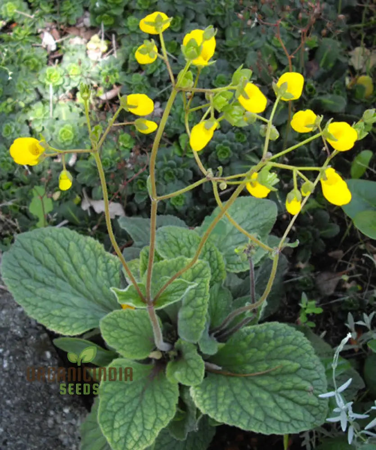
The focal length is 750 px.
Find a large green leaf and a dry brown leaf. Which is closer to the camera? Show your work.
Large green leaf: at (266, 389), depth ≈ 45.9 cm
Dry brown leaf: at (101, 206), depth ≈ 62.8 cm
Comparison: 45.9 < 62.8
Closer to the camera: large green leaf
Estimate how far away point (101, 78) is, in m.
0.64
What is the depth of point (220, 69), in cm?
64.0
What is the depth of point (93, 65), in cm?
64.9
